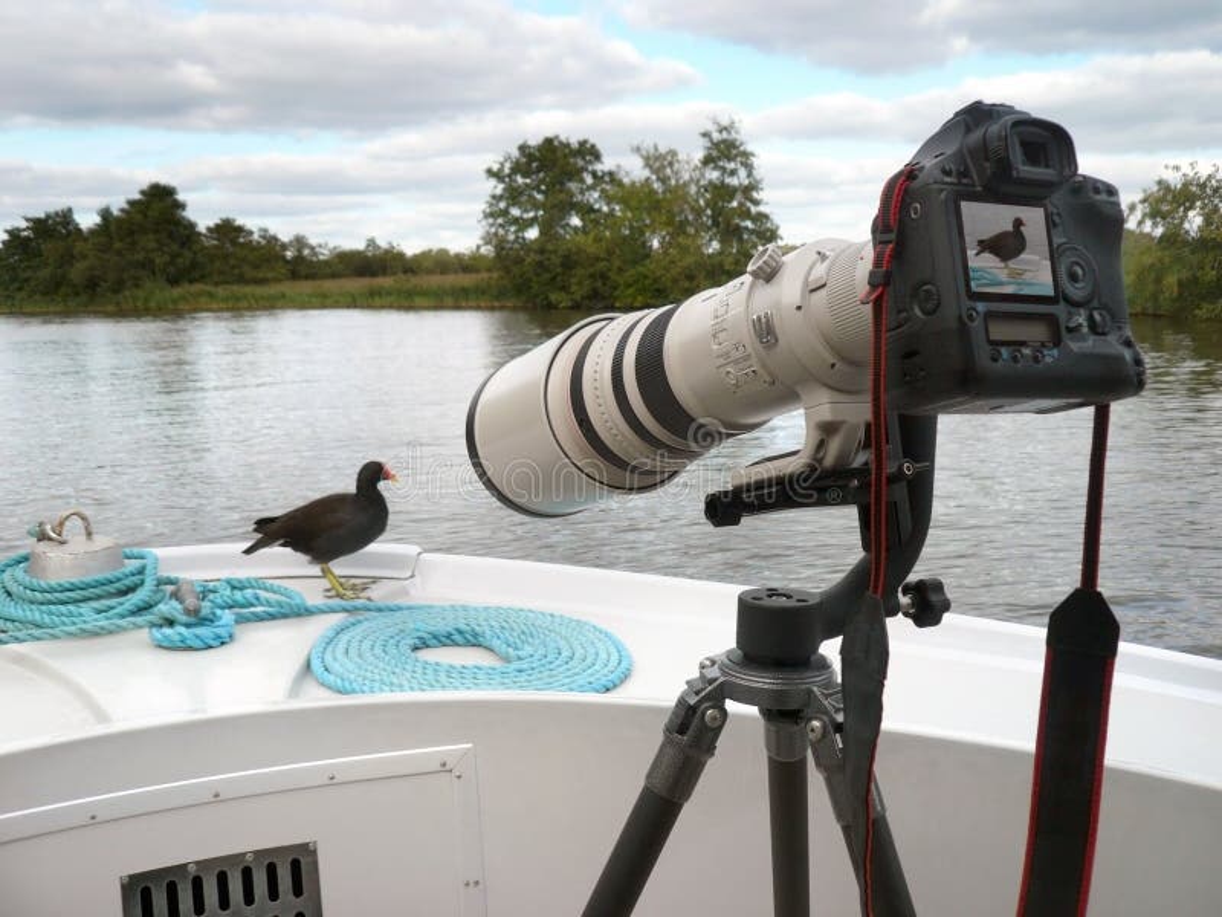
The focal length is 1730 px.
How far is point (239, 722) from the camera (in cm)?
113.5
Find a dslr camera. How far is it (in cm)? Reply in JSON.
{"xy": [810, 332], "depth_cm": 102.8}
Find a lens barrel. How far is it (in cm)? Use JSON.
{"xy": [665, 384], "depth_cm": 115.3}
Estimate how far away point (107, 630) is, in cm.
147.5
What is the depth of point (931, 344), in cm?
90.4
